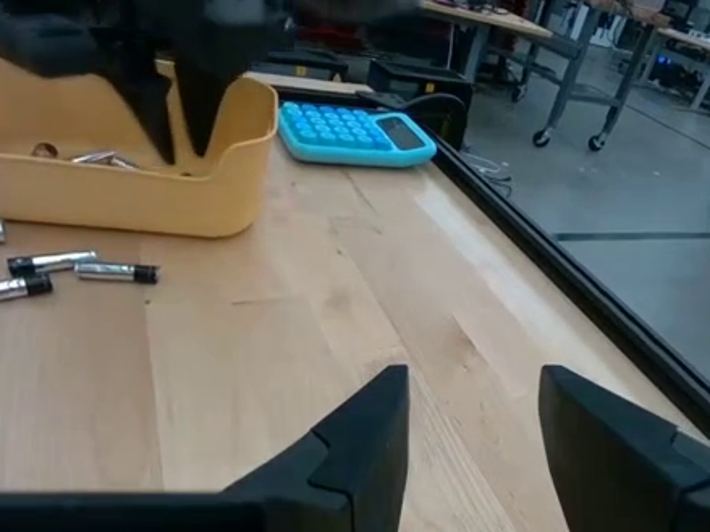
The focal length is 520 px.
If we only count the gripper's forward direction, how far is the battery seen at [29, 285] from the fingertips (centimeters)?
16.9 centimeters.
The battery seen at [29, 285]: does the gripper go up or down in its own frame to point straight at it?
Down.
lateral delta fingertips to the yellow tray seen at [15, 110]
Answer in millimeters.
310 millimeters to the left.
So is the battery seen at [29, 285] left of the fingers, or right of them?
Left.
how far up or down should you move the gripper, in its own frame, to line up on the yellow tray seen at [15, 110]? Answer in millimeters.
48 millimeters up.
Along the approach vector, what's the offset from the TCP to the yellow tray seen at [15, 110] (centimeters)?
30.0 centimeters.
